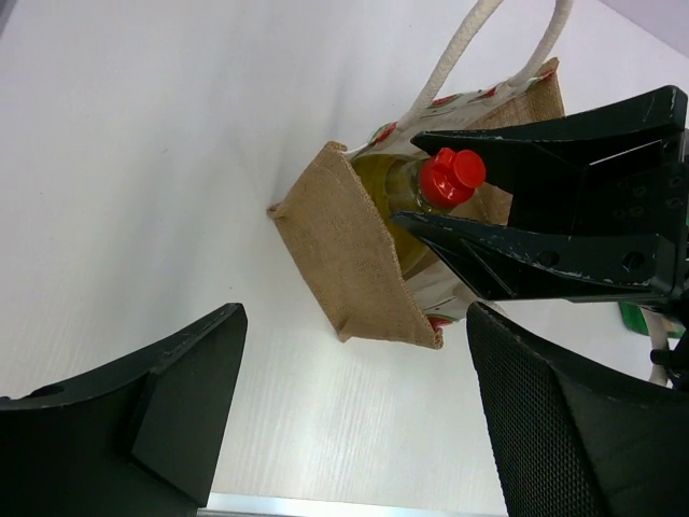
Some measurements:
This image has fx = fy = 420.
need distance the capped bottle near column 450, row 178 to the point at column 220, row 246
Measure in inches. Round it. 9in.
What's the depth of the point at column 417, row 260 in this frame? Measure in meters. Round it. 0.29m.
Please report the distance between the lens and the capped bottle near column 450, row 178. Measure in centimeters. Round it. 22cm.
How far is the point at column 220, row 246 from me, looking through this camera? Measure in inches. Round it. 14in.
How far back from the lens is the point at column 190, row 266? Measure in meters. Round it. 0.35m.
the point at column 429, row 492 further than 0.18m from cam Yes.
